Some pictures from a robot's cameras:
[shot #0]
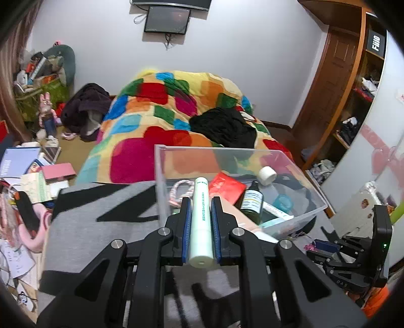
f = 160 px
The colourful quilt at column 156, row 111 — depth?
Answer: 61.1 centimeters
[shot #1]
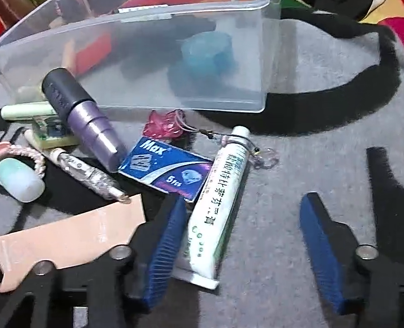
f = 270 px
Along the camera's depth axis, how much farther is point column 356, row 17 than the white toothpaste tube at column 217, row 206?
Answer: 27.8 centimeters
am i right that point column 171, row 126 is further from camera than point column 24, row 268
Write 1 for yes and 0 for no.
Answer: 1
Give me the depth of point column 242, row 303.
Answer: 10.3 centimeters
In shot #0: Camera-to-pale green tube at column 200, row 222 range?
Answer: 9.2 centimeters
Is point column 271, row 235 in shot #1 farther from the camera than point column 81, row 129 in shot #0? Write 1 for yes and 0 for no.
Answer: 0
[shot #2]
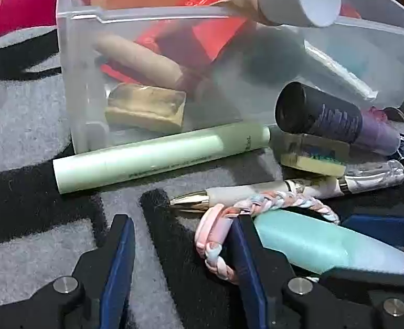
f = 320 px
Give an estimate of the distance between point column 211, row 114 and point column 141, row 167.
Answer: 4.4 centimeters
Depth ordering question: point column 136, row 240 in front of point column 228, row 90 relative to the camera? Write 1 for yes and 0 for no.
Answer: 1
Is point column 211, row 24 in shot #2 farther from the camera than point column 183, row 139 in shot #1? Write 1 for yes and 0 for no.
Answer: 0
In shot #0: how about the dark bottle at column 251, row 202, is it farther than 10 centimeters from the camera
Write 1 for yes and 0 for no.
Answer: 1
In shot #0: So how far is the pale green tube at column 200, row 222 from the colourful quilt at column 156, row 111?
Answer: 60.9 centimeters
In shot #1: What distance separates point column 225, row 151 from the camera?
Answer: 13.8 centimeters
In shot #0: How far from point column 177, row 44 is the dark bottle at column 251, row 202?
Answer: 159.7 centimeters
